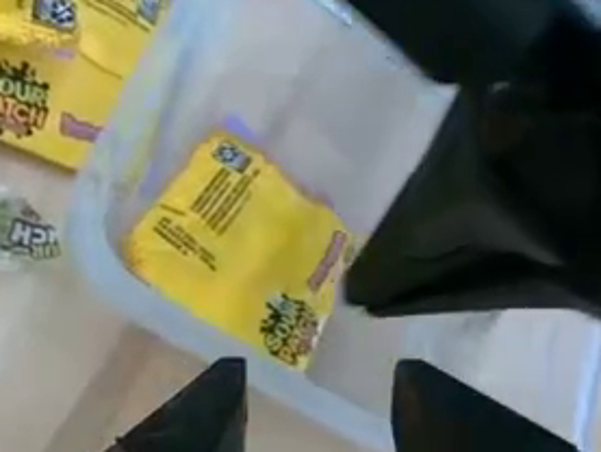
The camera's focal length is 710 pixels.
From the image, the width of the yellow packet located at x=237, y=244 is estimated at 0.077m.
